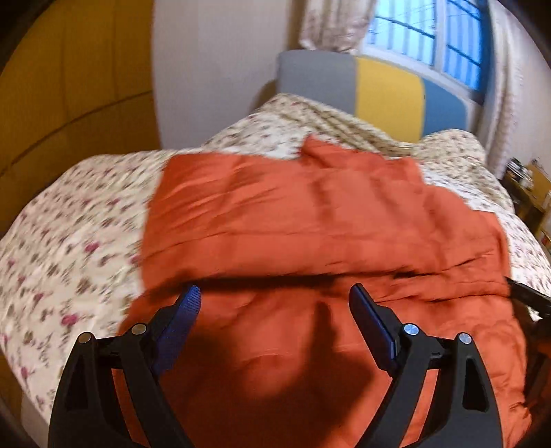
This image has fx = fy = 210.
Work out how far the spot at pixel (x=209, y=119) is from the camera's viewpoint.
[A] 130 centimeters [B] 91 centimeters
A
What's the depth to the spot at pixel (x=402, y=79)?
[A] 25 centimeters [B] 72 centimeters [C] 43 centimeters
B
The spot at pixel (x=163, y=66) nearer to the lens than the spot at pixel (x=447, y=275)?
[A] No [B] Yes
A
How far is it from the spot at pixel (x=209, y=119) over to the spot at pixel (x=447, y=275)?
[A] 155 centimeters [B] 89 centimeters
A
If you stretched a string from the spot at pixel (x=268, y=68) straight to the spot at pixel (x=372, y=143), how long would it be?
[A] 55 centimeters [B] 113 centimeters [C] 79 centimeters [D] 38 centimeters
C
How far apart, point to point, are the spot at pixel (x=121, y=305) and the spot at pixel (x=402, y=79)?
[A] 129 centimeters [B] 220 centimeters
A
